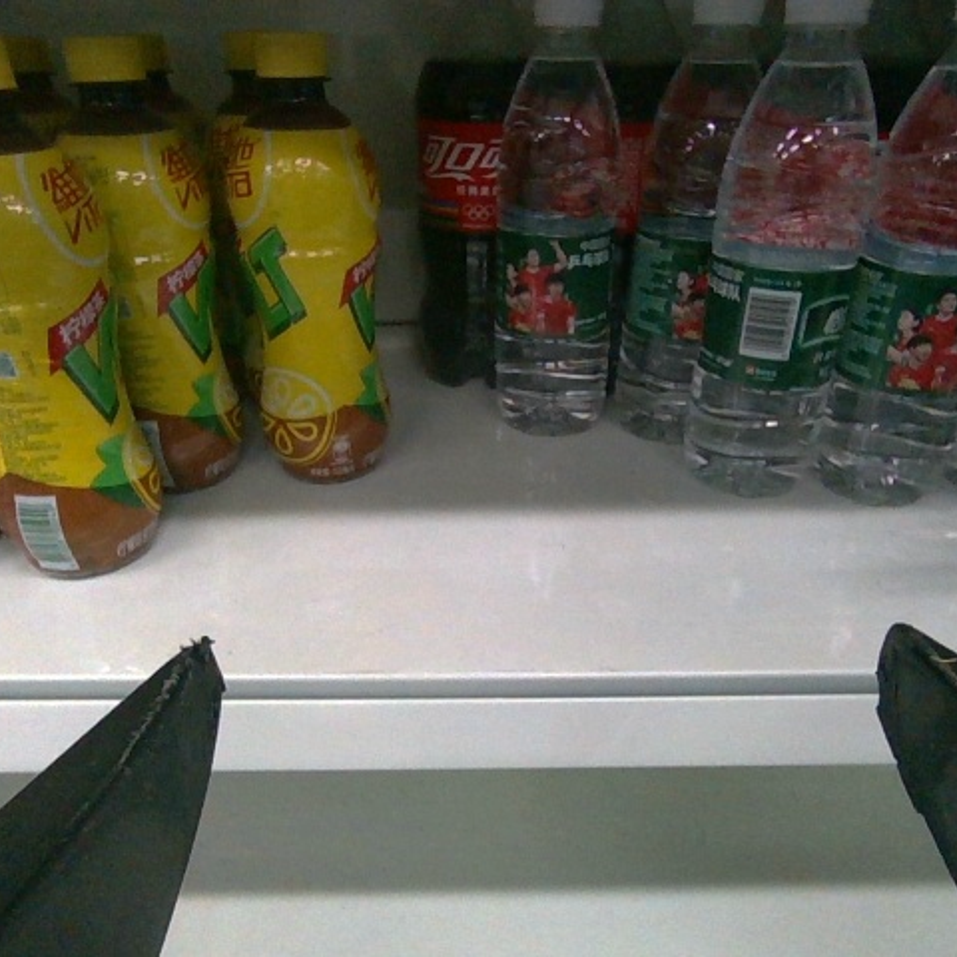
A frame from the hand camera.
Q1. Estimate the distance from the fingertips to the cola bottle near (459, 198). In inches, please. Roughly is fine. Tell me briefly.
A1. It measures 16 in.

